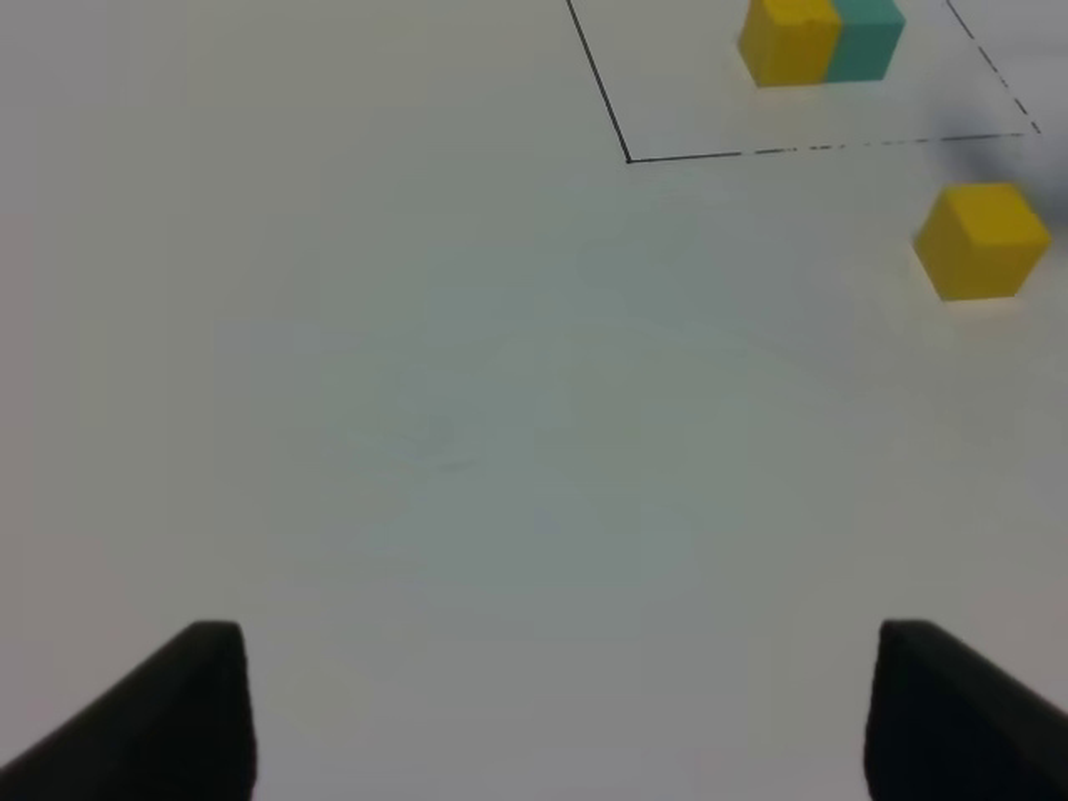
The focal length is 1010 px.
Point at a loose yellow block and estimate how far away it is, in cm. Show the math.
Pixel: (978, 242)
Opposite edges: (982, 184), (982, 297)
Size in pixels = 297 − 184 = 113 px
True size ≈ 5.2 cm
Distance = focal length × true size ÷ size in pixels = 1010 × 5.2 ÷ 113 = 46.5 cm
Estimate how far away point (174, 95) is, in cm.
52.6
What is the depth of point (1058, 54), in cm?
59.5
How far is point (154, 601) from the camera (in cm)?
35.9
